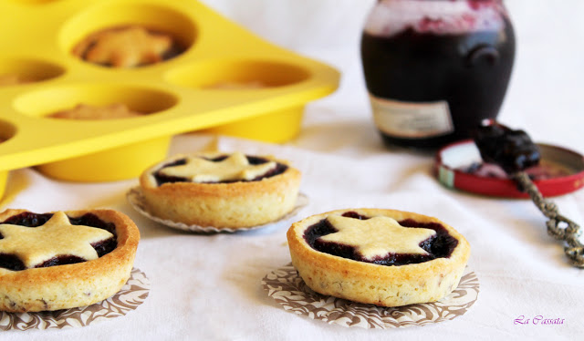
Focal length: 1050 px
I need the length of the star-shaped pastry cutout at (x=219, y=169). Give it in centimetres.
5.2 centimeters
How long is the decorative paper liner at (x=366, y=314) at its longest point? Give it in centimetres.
7.6 centimeters
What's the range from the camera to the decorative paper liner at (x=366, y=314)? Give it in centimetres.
39.3 centimeters
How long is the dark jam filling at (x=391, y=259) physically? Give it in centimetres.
5.9 centimeters
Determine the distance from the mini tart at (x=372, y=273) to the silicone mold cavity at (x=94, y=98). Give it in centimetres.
23.8 centimeters
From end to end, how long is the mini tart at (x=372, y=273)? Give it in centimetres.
6.3 centimeters
